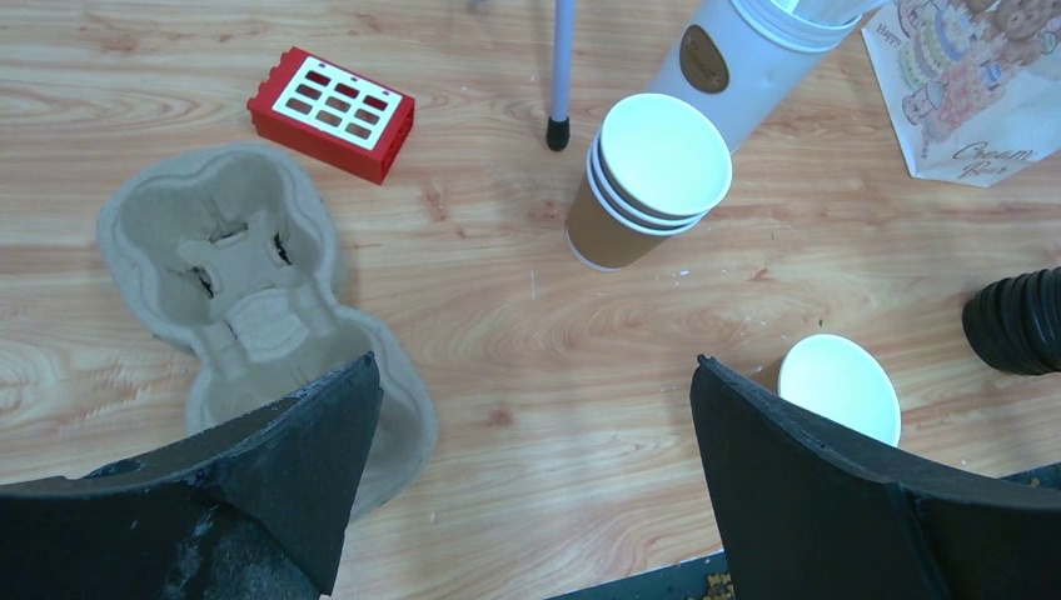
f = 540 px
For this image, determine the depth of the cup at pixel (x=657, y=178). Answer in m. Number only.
0.328

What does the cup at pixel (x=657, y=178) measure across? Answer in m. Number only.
0.081

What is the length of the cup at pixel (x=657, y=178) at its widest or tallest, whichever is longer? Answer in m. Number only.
0.131

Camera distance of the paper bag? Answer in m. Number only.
0.524

